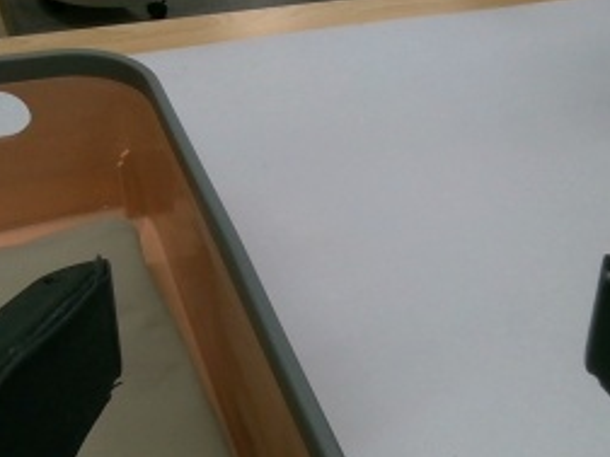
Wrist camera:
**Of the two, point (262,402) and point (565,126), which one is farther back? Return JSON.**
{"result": "point (565,126)"}

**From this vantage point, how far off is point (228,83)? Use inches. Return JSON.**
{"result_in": 15.2}

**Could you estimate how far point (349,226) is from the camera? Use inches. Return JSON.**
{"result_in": 11.6}

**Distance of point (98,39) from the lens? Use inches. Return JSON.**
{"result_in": 17.9}

